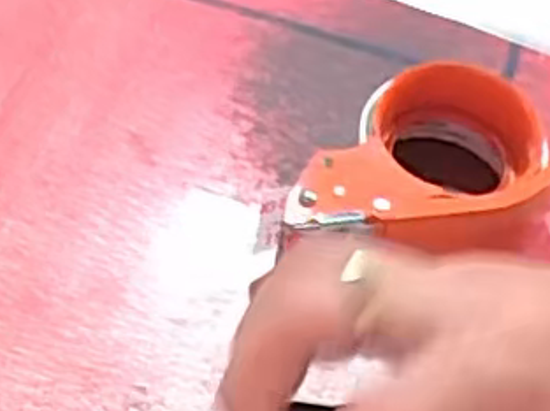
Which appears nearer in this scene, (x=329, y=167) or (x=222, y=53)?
(x=329, y=167)

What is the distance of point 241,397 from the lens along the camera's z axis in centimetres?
24.5

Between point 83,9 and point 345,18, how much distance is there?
151 mm

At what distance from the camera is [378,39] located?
1.947 feet

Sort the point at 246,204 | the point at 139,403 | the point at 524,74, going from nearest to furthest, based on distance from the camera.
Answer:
the point at 139,403
the point at 246,204
the point at 524,74

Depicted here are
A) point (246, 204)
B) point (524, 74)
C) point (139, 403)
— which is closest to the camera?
point (139, 403)

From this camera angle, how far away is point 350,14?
1.964 feet

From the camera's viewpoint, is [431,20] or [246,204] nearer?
[246,204]

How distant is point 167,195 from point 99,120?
0.059 metres

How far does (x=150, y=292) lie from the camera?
49.5 centimetres

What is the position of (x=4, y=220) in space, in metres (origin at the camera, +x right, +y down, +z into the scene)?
(-0.133, 0.007, 0.508)

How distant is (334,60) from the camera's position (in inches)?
22.78

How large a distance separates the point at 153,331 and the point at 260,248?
0.064m

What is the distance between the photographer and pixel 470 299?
23.8 centimetres

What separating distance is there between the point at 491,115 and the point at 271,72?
0.125m

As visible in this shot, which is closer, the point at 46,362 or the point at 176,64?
the point at 46,362

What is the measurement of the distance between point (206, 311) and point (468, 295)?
0.879 ft

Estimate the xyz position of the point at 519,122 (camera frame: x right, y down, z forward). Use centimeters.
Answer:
(12.0, -4.1, 50.8)

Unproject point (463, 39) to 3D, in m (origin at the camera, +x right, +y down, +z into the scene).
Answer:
(0.110, -0.097, 0.603)

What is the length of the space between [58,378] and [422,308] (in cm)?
26.8

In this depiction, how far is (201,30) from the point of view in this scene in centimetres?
58.3

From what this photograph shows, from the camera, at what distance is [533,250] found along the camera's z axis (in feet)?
1.732

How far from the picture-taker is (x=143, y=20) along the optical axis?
0.585m
